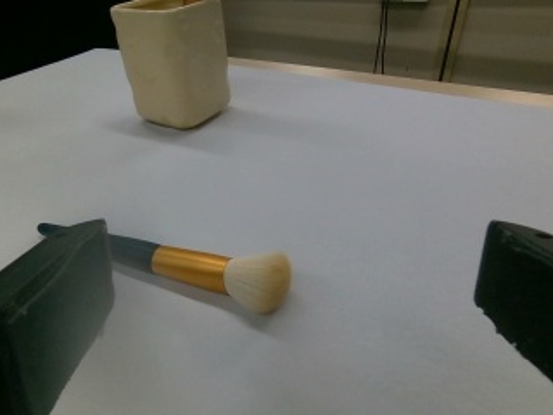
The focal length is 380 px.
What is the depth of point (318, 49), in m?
1.522
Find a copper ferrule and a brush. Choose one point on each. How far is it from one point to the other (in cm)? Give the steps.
Copper ferrule: pixel (194, 267), depth ~ 19.7 cm
Brush: pixel (253, 279), depth ~ 17.7 cm
Offset in the image plane ~ 3.1 cm
Depth offset = 19.7 - 17.7 = 2.0 cm
Straight-line distance = sqrt(offset in the image plane**2 + depth offset**2) = sqrt(3.1**2 + 2.0**2) = 3.7 cm
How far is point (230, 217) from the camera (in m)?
0.255
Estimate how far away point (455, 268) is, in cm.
20.5
